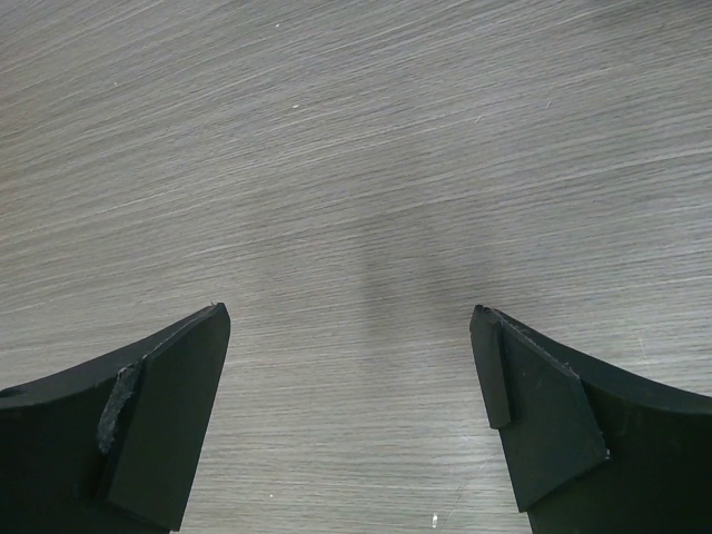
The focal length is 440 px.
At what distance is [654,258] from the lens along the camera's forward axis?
0.226 meters

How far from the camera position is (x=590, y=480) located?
0.078 metres

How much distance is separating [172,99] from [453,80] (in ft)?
0.709

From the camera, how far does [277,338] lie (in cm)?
29.7

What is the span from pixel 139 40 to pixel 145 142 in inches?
3.42

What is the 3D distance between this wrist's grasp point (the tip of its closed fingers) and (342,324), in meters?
0.134

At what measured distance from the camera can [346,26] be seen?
0.956 feet

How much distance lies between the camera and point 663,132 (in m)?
0.228

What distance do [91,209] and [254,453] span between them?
24.0cm

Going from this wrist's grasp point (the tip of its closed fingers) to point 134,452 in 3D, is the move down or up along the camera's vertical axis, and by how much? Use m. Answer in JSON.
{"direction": "down", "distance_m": 0.020}

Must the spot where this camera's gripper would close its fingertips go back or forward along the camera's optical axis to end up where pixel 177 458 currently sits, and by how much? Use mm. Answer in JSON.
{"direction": "back", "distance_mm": 40}

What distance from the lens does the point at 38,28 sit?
39.4cm

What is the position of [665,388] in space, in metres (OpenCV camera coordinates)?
(0.056, 0.022, 0.078)

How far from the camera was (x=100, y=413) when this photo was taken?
0.254ft

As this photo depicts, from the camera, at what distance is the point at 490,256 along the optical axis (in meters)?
0.253

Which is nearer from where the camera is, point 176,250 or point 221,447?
point 221,447

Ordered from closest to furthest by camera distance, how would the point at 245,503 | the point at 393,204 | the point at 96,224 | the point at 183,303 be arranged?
the point at 393,204, the point at 245,503, the point at 183,303, the point at 96,224

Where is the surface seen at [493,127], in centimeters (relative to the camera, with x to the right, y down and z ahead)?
(8.0, -8.2, 25.7)

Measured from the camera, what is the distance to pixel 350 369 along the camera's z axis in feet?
0.912

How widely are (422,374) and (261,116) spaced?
20.8 cm

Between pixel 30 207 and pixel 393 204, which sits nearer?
pixel 393 204

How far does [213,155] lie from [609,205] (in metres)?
0.264

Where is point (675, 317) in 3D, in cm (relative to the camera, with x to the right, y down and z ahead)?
(16.3, 2.6, 22.1)

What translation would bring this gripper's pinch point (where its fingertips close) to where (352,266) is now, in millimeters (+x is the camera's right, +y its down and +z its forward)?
(-1, -18, 132)

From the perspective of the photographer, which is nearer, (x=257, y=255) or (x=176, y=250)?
(x=257, y=255)

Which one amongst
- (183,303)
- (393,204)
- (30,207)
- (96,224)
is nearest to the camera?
(393,204)

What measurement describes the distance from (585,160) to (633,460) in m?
0.212
